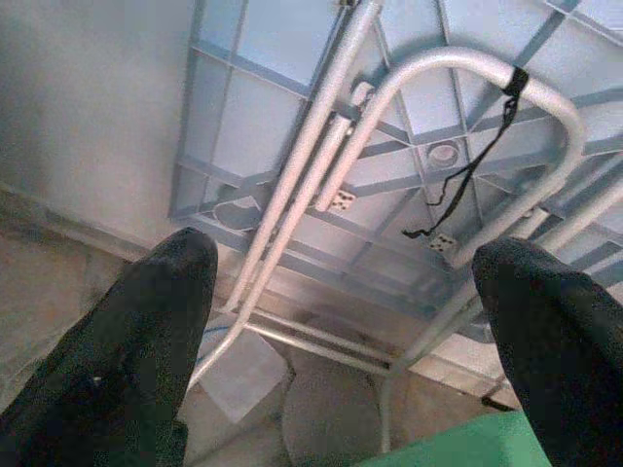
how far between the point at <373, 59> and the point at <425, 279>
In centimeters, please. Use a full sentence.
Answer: Measured in 3D, the distance from the point at <373, 59> to the point at <425, 279> is 50.3 centimeters.
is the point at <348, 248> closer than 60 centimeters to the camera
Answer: no
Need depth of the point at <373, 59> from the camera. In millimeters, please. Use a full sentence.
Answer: The distance from the camera to the point at <373, 59> is 504 millimeters.
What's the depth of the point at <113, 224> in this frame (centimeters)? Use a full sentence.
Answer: The distance between the lens and the point at <113, 224> is 99.1 centimeters.
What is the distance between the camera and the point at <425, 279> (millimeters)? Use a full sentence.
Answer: Seen from the camera, the point at <425, 279> lies at a depth of 849 millimeters.
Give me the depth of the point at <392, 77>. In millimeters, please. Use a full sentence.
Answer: The point at <392, 77> is at a depth of 483 millimeters.
